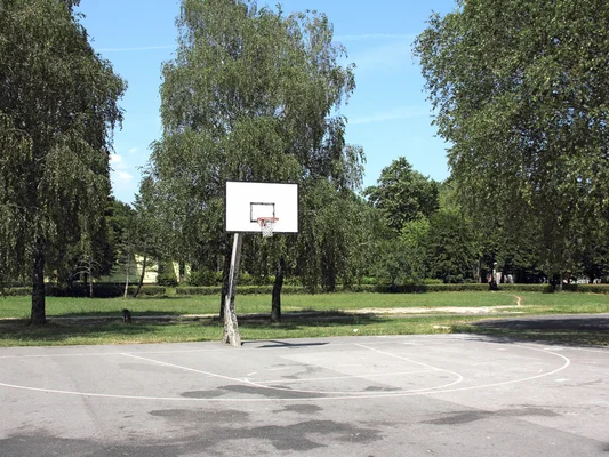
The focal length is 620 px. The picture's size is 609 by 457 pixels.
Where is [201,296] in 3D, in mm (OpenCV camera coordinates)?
(-9911, 6549, 60025)

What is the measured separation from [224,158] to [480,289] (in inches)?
2102

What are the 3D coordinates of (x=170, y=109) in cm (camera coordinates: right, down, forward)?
(-601, -537, 2798)

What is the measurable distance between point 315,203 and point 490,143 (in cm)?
953

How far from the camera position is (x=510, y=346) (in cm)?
1945

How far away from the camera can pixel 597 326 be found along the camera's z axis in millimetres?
29143

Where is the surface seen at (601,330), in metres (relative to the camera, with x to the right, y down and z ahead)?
(12.53, 4.31, 26.52)

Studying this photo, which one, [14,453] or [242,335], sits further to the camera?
[242,335]

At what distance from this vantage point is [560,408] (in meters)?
9.41

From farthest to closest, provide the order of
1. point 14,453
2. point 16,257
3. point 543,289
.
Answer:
1. point 543,289
2. point 16,257
3. point 14,453

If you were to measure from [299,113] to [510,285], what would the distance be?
5421cm

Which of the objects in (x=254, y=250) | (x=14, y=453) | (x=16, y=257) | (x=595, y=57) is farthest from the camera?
(x=254, y=250)

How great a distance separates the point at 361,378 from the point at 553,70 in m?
10.2

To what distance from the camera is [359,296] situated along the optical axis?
61.9 meters

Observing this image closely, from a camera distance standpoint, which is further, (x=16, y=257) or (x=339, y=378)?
(x=16, y=257)

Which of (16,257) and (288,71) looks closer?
(16,257)

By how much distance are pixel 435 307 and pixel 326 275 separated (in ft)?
61.4

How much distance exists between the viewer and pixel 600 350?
60.9 ft

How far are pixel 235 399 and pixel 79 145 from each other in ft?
52.3

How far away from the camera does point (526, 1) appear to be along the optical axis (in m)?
18.3

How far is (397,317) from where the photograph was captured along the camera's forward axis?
1392 inches

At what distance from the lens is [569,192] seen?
17.5 metres

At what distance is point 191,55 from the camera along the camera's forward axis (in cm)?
2810
